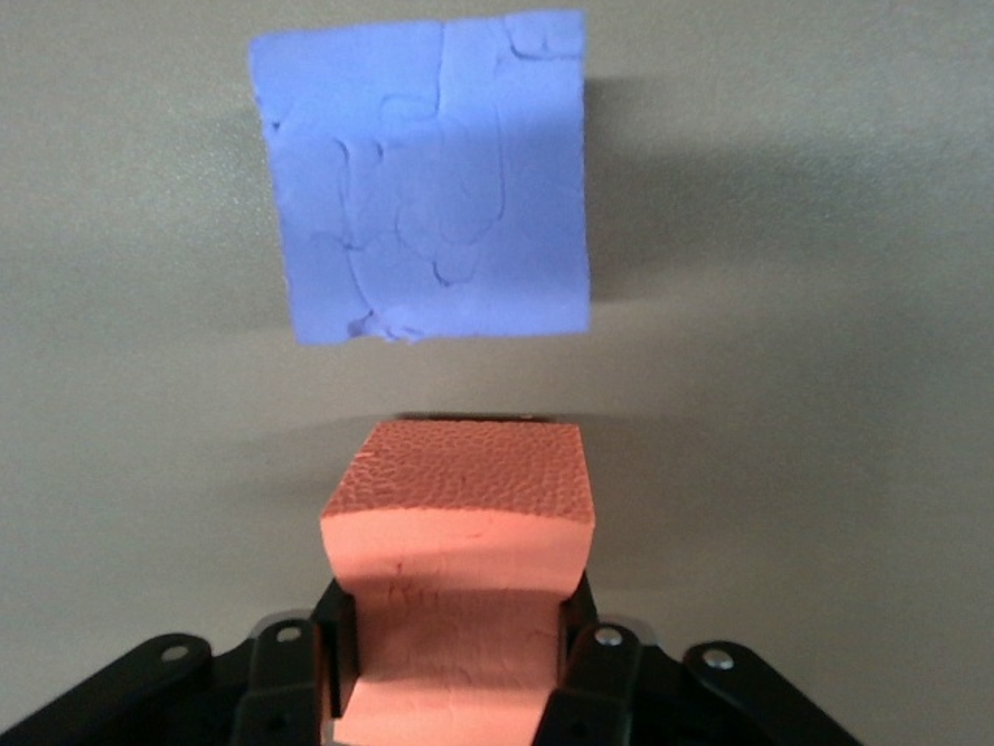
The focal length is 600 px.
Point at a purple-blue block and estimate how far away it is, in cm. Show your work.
Location: (426, 139)
Opposite edges: (273, 183), (582, 171)
Size in pixels = √((582 - 273)² + (183 - 171)²) = 309 px
True size ≈ 5.9 cm
Depth = focal length × true size / size in pixels = 600 × 5.9 / 309 = 11.5 cm
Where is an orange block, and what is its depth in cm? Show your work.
Location: (457, 524)
Opposite edges: (340, 583), (576, 583)
Size in pixels = 576 - 340 = 236 px
True size ≈ 5.4 cm
Depth = focal length × true size / size in pixels = 600 × 5.4 / 236 = 13.7 cm
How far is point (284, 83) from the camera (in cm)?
11.0
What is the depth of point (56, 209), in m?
0.175
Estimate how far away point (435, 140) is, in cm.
11.3
